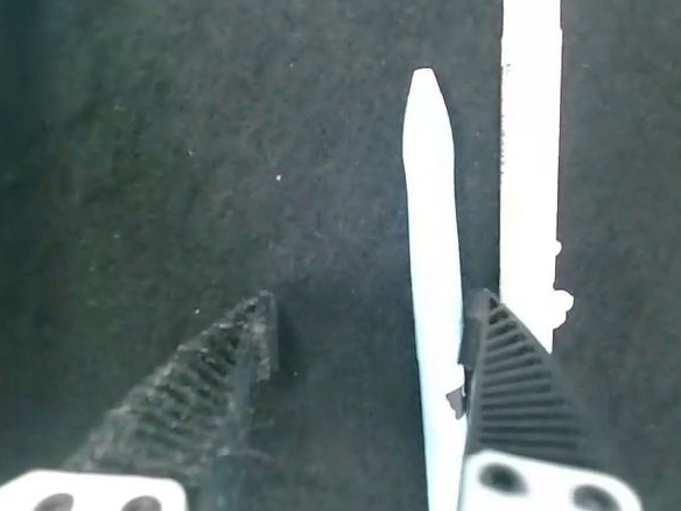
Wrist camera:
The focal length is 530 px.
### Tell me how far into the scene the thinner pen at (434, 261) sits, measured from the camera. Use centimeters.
13.1 centimeters

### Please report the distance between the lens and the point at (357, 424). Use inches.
5.5 inches

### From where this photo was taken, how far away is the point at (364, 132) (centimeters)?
12.7 centimeters

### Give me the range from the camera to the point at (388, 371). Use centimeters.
13.8 centimeters

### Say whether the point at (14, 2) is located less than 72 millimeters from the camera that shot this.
no

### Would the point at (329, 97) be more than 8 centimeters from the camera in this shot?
yes

